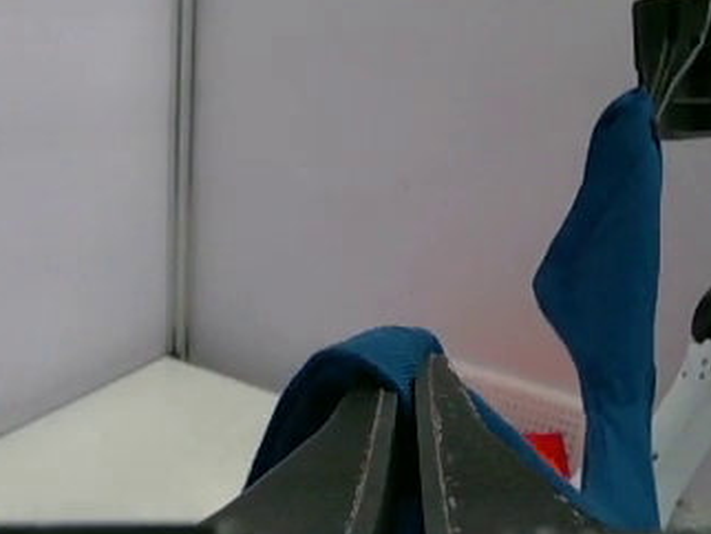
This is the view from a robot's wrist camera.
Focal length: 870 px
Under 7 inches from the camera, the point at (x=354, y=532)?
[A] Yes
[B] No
A
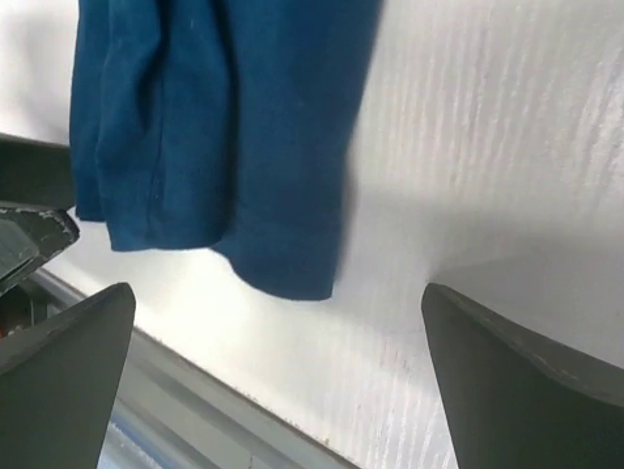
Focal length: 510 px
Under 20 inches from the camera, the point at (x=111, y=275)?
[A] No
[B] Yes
B
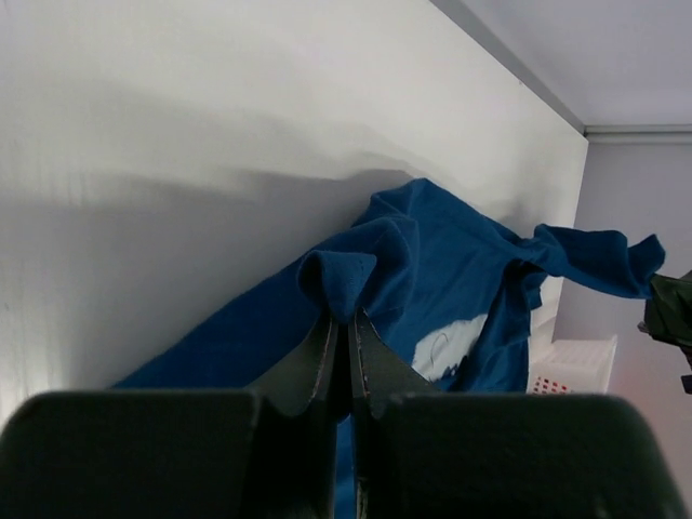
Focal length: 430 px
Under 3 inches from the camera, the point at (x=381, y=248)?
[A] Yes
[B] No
B
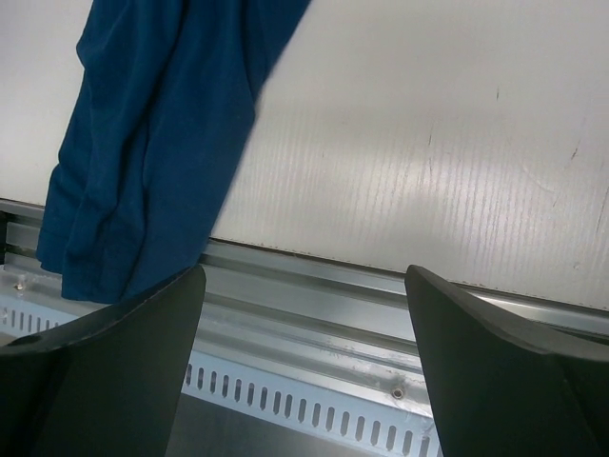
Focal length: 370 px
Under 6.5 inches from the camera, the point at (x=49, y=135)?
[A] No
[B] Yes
A
